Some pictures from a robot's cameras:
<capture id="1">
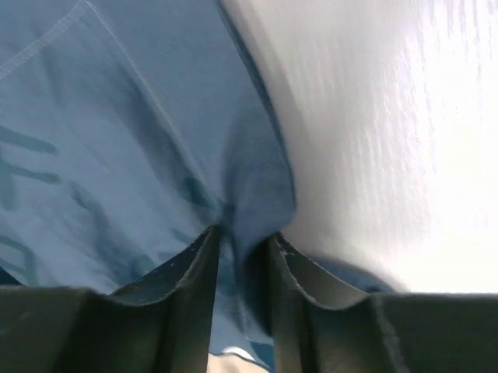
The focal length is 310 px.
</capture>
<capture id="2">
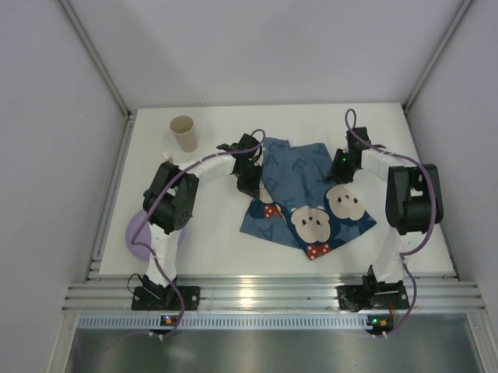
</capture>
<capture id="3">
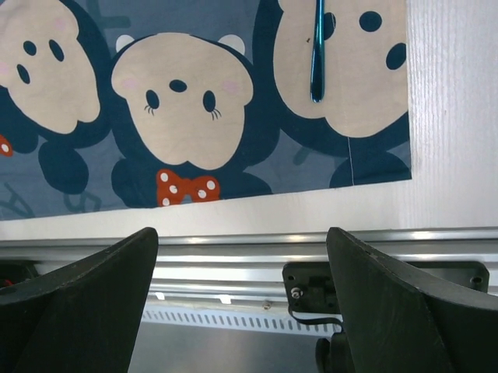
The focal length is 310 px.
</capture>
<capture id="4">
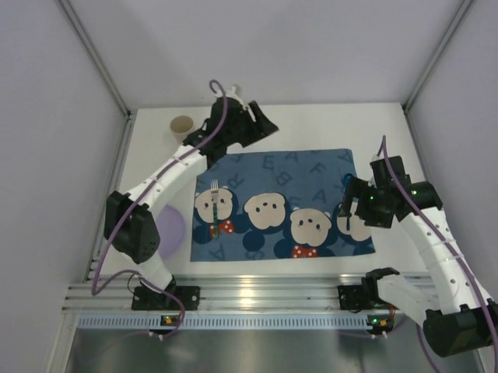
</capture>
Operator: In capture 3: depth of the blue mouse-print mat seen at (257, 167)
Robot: 0.30 meters
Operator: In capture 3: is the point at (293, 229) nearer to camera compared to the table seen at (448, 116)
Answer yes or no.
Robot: No
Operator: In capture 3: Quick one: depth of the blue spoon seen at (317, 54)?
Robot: 0.24 meters
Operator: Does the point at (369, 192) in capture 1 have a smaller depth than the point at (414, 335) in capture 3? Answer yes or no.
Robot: No
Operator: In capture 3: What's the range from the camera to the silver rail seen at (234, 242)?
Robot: 0.36 meters
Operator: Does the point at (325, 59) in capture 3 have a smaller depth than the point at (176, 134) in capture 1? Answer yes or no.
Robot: No
